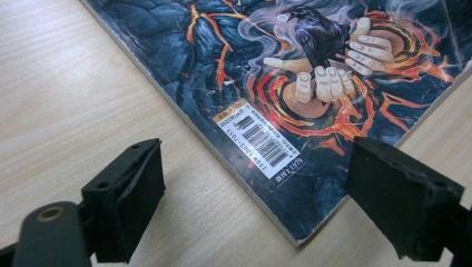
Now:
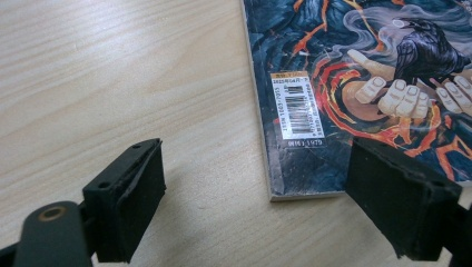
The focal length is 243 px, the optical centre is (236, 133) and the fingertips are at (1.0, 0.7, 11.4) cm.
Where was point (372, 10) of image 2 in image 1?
[255, 14]
